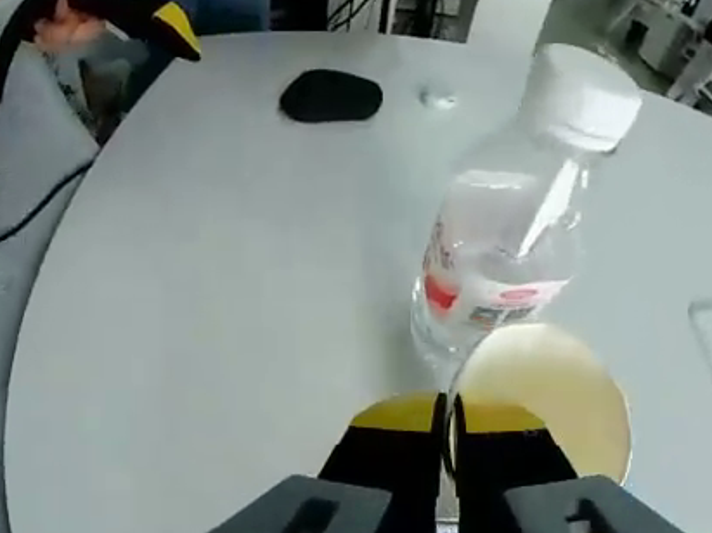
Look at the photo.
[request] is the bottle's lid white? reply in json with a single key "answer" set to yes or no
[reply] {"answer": "yes"}
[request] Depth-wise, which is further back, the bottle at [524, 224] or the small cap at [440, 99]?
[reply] the small cap
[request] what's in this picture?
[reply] a gripper with yellow-tipped fingers is at the rim of a cup on a pale table, with a clear plastic bottle and a small black object nearby.
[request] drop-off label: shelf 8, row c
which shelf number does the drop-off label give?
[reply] shelf 8
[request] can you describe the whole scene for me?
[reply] a pale table with a curved edge fills most of the view, with a bottle, a cup and a dark rounded object on it. a black and yellow gripper reaches in from the bottom, and another black and yellow tip shows at the top left. the background looks like an indoor workspace with cables and furniture.
